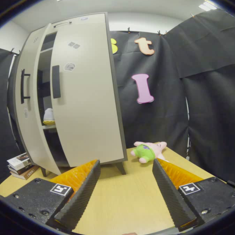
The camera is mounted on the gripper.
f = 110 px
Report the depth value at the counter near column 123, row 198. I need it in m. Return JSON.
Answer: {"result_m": 0.327}
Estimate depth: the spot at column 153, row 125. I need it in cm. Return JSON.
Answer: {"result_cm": 99.8}
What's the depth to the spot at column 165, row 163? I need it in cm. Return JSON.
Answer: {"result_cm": 11.9}
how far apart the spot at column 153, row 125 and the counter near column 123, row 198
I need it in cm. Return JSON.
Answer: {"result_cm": 79.3}
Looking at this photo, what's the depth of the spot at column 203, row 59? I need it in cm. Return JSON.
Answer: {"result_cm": 58.5}
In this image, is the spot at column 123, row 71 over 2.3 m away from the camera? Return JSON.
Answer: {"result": false}
